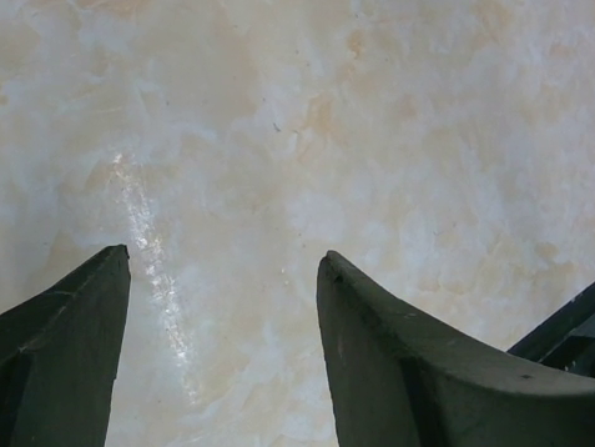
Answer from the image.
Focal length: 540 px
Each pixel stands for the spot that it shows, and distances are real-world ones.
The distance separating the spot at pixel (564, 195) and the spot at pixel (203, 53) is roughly 303 millimetres.
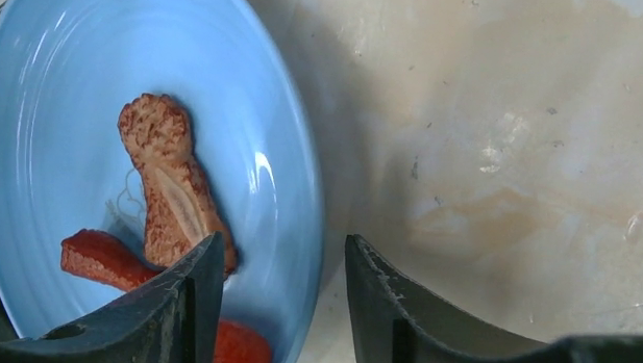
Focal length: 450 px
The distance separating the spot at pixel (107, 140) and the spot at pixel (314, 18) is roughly 113 millimetres.
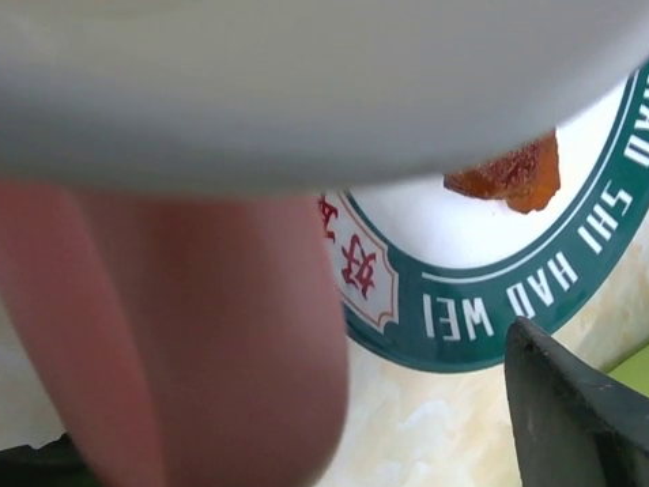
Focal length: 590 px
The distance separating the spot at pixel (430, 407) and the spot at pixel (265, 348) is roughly 147 millimetres.
